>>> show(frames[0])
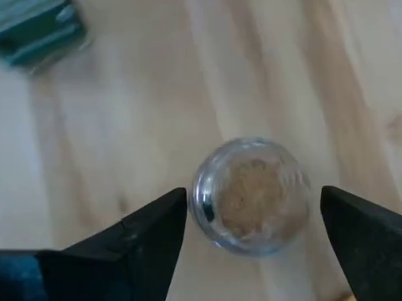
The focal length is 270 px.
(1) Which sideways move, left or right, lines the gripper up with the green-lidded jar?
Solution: Left
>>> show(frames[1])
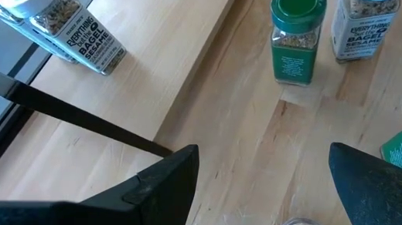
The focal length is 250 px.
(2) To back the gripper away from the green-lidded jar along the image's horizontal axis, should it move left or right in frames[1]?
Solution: Left
